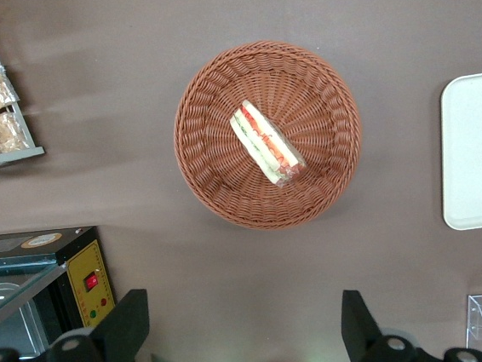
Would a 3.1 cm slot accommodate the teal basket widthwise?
This photo doesn't show any teal basket.
